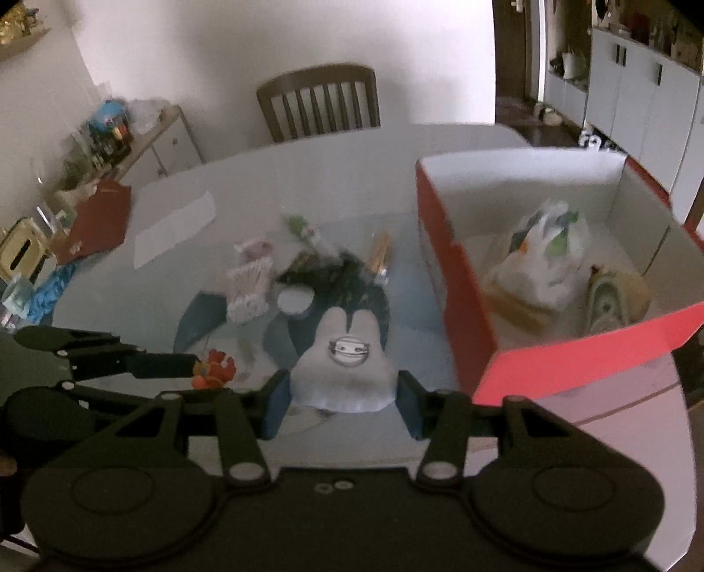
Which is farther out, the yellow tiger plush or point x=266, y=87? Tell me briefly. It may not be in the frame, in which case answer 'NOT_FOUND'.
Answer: NOT_FOUND
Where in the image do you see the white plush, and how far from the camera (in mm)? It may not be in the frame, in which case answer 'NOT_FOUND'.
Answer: x=343, y=365, 136 millimeters
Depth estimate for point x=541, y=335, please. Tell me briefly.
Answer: From where the picture was taken, point x=541, y=335 is about 263 millimeters away.
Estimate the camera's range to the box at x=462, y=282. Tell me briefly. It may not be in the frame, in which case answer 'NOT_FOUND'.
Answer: The box at x=462, y=282 has a depth from the camera of 210 millimeters.
